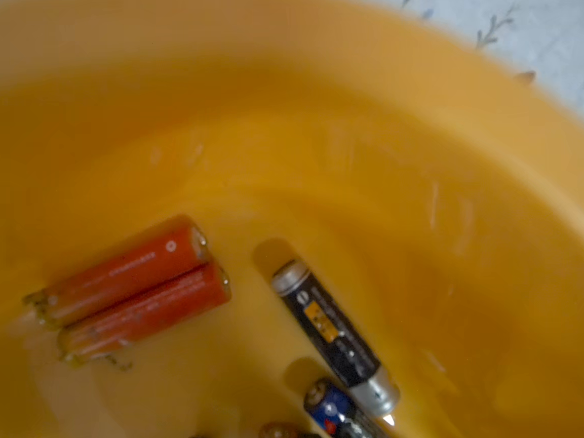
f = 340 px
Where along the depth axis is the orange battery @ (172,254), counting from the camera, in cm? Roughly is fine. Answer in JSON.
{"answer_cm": 8}

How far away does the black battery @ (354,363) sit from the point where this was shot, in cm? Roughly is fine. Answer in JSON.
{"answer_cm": 8}

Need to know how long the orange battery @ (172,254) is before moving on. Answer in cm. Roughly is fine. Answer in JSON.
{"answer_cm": 4}

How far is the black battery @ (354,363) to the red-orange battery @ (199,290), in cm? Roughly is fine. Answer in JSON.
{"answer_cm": 4}

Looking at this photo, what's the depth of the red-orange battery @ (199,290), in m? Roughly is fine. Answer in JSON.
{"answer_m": 0.08}

